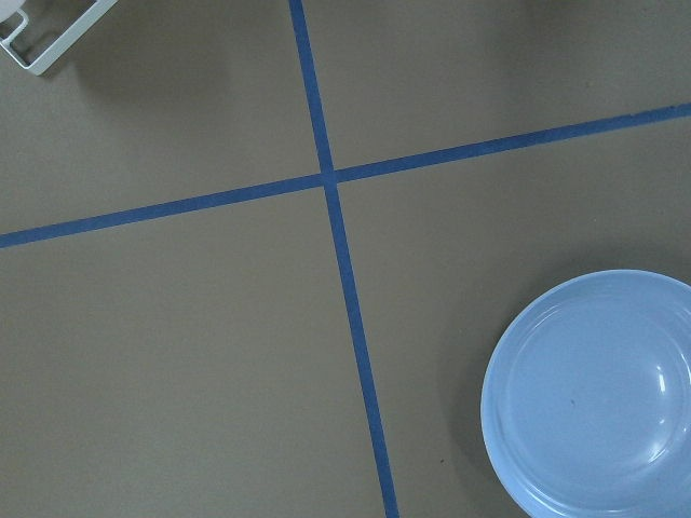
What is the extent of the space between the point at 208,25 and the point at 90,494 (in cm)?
37.1

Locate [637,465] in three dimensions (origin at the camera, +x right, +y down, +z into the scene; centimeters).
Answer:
(21.8, 15.2, 37.3)

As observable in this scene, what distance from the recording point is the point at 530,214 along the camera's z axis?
379 millimetres

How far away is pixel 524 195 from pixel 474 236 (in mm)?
48

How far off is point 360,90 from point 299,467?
291 millimetres

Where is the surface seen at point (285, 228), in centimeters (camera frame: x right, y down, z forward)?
(-4.6, -2.6, 38.1)

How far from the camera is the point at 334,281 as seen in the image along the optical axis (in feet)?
1.25

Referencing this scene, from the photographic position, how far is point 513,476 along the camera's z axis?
36.5 cm

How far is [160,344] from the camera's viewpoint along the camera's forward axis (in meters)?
0.38

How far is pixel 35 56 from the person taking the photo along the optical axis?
14.93 inches

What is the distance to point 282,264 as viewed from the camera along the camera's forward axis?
38.1 centimetres

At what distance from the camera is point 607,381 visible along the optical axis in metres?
0.38

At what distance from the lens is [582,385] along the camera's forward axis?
377 millimetres

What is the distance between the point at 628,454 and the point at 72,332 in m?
0.43

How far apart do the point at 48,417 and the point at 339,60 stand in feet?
1.16

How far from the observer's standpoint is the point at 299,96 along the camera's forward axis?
0.38 metres

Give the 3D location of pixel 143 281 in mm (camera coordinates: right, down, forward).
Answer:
(-155, 15, 383)

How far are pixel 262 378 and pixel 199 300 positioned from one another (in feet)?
0.25
